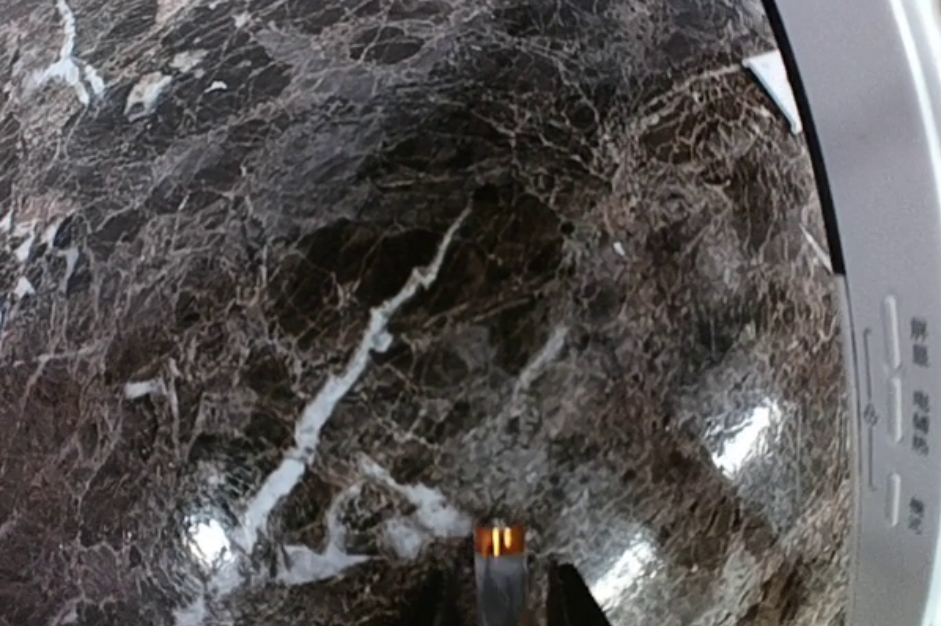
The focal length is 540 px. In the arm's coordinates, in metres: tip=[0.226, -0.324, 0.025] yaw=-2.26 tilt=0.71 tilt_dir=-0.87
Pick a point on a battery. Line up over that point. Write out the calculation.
Battery: at (501, 601)
Going straight down, the gripper lands at: (493, 573)
Offset right in the image ≈ 0.002 m
Offset up in the image ≈ -0.007 m
Image right, in the arm's axes = (cos(yaw), sin(yaw)) = (cos(-2.26), sin(-2.26)) = (-0.636, -0.772)
Image up, in the arm's axes = (-sin(yaw), cos(yaw)) = (0.772, -0.636)
Move = offset right × image right + offset up × image up = 0.002 × (-0.636, -0.772) + (-0.007) × (0.772, -0.636) = (-0.007, 0.003) m
Target = tip + move = (0.226, -0.324) + (-0.007, 0.003) = (0.219, -0.321) m
Length of the move = √((-0.007)² + 0.003²) = 0.008 m
Lined up before the move (within 0.02 m)? 0.008 < 0.02, so yes
